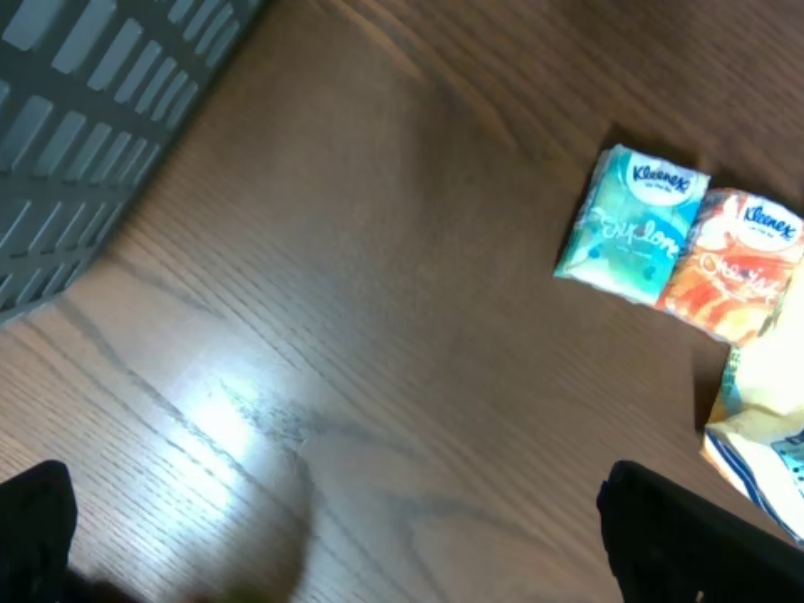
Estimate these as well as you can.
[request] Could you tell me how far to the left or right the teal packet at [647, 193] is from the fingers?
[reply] Right by 16.4 centimetres.
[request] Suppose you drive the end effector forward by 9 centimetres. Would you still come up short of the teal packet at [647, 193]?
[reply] Yes.
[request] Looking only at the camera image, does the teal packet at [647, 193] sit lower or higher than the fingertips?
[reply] Higher.
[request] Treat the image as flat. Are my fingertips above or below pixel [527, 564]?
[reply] Above.
